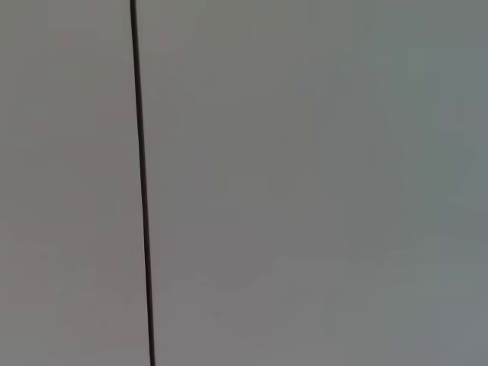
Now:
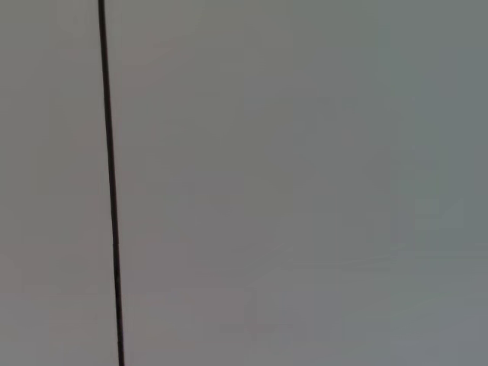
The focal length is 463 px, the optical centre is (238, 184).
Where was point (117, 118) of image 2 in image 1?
[147, 106]
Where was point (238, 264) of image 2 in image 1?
[261, 247]
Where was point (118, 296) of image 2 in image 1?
[147, 276]
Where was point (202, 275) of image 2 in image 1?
[227, 257]
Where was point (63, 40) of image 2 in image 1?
[97, 31]
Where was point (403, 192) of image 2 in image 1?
[422, 178]
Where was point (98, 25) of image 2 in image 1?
[130, 16]
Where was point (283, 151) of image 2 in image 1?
[305, 138]
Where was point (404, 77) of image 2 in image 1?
[423, 66]
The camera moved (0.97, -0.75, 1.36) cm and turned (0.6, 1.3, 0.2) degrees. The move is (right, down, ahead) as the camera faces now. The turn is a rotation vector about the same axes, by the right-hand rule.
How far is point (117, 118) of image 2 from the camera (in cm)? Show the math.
In image 1: (147, 106)
Lens distortion: small
Corrected for the turn = (147, 106) rotated by (-0.6, -1.3, -0.2) degrees = (136, 111)
Parallax in x = 136 - 117 = 19 px
Pixels from centre = 136 - 238 = -102 px
Depth = (focal length × move right - pixels from centre × move ahead) / parallax = (463 × 0.97 - (-102) × 1.36) / 19 = (449.11 - (-138.72)) / 19 = 587.83 / 19 = 30.9 cm
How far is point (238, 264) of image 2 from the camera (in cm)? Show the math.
In image 1: (261, 247)
Lens distortion: small
Corrected for the turn = (261, 247) rotated by (-0.6, -1.3, -0.2) degrees = (251, 252)
Parallax in x = 251 - 238 = 13 px
Pixels from centre = 251 - 238 = 13 px
Depth = (focal length × move right - pixels from centre × move ahead) / parallax = (463 × 0.97 - 13 × 1.36) / 13 = (449.11 - 17.68) / 13 = 431.43 / 13 = 33.2 cm
